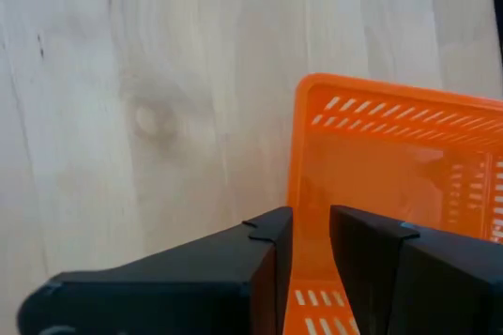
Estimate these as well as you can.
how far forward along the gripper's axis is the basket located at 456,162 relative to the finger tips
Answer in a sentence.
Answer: In the gripper's forward direction, the gap from the tips to the basket located at 456,162 measures 11.0 cm.
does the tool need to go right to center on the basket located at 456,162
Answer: yes
